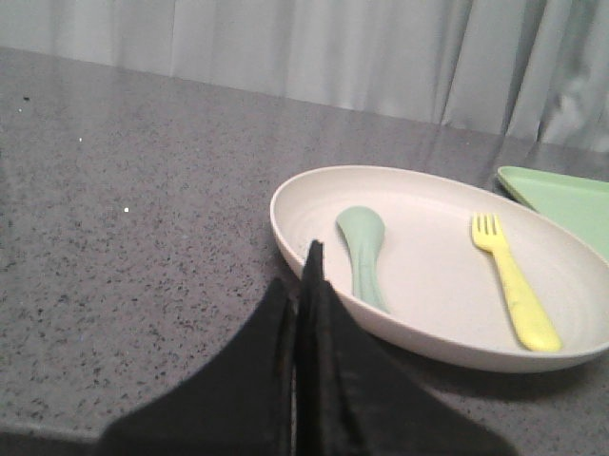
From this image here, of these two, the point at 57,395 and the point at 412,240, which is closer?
the point at 57,395

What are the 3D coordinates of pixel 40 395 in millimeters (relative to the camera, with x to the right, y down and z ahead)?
(-103, 74, 184)

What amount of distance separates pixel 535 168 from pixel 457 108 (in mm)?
183

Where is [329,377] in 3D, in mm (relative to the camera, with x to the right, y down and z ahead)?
(4, 28, 78)

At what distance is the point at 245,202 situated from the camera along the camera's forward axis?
1.235 ft

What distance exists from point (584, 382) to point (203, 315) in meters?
0.20

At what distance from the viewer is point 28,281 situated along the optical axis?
0.24m

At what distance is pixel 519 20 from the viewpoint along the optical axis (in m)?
0.70

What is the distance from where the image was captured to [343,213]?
0.36m

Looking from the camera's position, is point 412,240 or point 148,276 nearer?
point 148,276

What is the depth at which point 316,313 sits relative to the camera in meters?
0.10

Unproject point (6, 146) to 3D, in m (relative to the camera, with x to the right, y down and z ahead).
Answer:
(-0.252, -0.051, 0.396)

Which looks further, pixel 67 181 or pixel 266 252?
pixel 67 181

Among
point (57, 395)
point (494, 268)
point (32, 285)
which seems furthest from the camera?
point (494, 268)

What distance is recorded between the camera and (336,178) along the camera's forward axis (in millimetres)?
391

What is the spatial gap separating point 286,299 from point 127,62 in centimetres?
74.0

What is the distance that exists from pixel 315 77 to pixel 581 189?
412 mm

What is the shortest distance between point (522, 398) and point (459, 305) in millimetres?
70

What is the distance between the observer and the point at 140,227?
1.018ft

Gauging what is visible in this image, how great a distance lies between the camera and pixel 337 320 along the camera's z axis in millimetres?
96

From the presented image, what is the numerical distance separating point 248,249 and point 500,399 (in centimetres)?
16.8

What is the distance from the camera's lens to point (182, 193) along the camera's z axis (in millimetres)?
370

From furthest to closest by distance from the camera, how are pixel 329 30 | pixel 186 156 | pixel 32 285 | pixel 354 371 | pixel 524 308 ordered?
pixel 329 30
pixel 186 156
pixel 524 308
pixel 32 285
pixel 354 371
